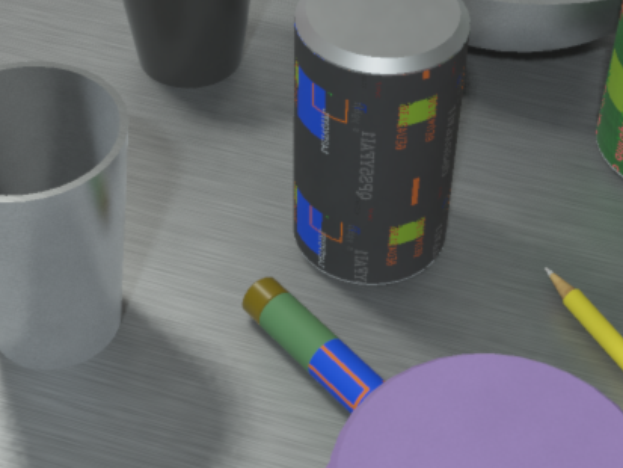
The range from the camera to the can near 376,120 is 496 mm.
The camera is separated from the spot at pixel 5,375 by 535 mm.
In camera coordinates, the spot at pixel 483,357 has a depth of 349 mm.
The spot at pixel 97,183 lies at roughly 467 mm from the camera.
